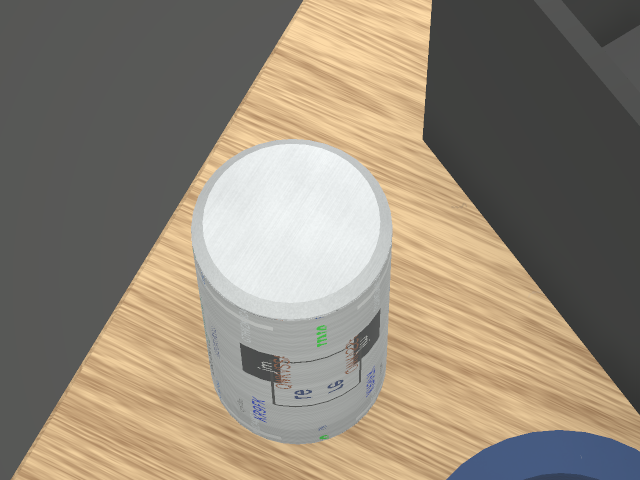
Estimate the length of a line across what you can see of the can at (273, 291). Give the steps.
Physical span ≈ 6.4 cm
Edge pixels: (199, 291), (389, 291)
Apparent span = 389 − 199 = 190 px
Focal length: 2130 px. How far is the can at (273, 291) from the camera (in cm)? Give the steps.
Depth = focal length × physical span / apparent span = 2130 × 6.4 / 190 = 71.7 cm
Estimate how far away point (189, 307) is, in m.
0.81
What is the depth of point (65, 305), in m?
1.65
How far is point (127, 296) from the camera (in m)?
0.82
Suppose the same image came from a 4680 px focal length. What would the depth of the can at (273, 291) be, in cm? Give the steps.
Depth = focal length × physical span / apparent span = 4680 × 6.4 / 190 = 157.6 cm
